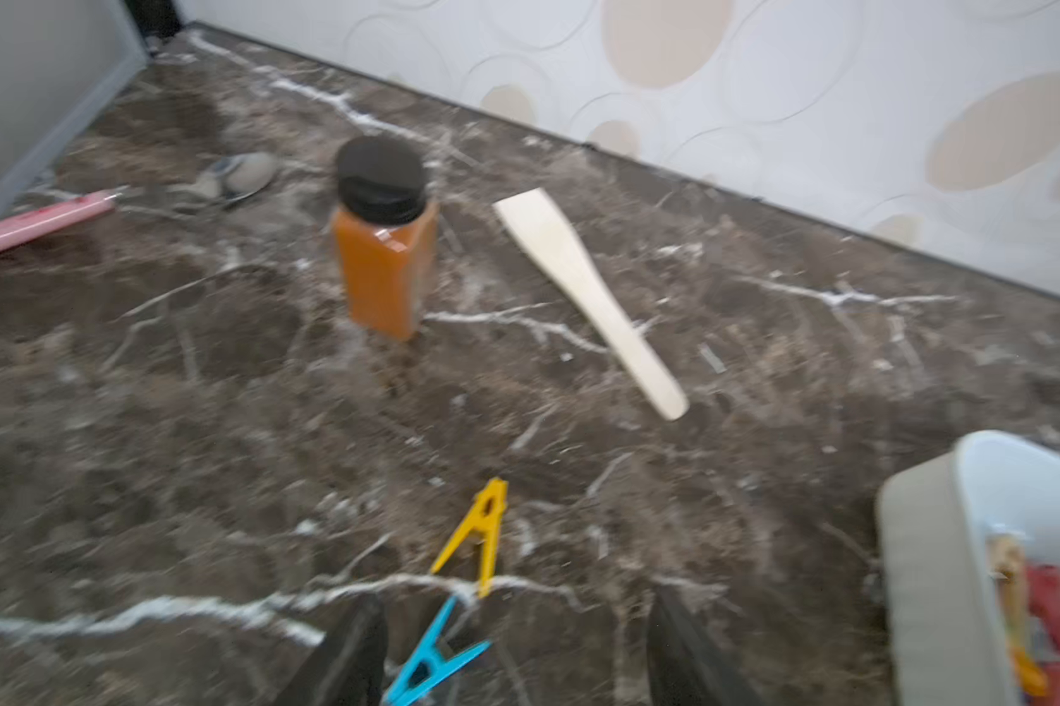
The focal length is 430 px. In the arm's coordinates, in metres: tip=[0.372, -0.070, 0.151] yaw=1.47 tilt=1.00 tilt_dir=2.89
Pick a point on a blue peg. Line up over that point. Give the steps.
Blue peg: at (433, 662)
Where the gripper would land: (452, 626)
Gap right in the image ≈ -0.009 m
Gap up in the image ≈ -0.014 m
Image right, in the arm's axes = (cos(yaw), sin(yaw)) = (cos(1.47), sin(1.47)) = (0.101, 0.995)
Image up, in the arm's axes = (-sin(yaw), cos(yaw)) = (-0.995, 0.101)
Move = gap right × image right + gap up × image up = -0.009 × (0.101, 0.995) + (-0.014) × (-0.995, 0.101) = (0.013, -0.010) m
Target = tip + move = (0.372, -0.070) + (0.013, -0.010) = (0.385, -0.080) m
Length of the move = √(0.013² + (-0.010)²) = 0.016 m
Already lined up (within 0.02 m)? 0.016 < 0.02, so yes
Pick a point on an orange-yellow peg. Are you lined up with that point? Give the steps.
Orange-yellow peg: at (492, 521)
Where the gripper would land: (452, 626)
Gap right in the image ≈ 0.018 m
Gap up in the image ≈ 0.048 m
Image right, in the arm's axes = (cos(yaw), sin(yaw)) = (cos(1.47), sin(1.47)) = (0.101, 0.995)
Image up, in the arm's axes = (-sin(yaw), cos(yaw)) = (-0.995, 0.101)
Move = gap right × image right + gap up × image up = 0.018 × (0.101, 0.995) + 0.048 × (-0.995, 0.101) = (-0.046, 0.023) m
Target = tip + move = (0.372, -0.070) + (-0.046, 0.023) = (0.326, -0.047) m
Length of the move = √((-0.046)² + 0.023²) = 0.051 m
Lined up (within 0.02 m)? 0.051 ≥ 0.02, so no
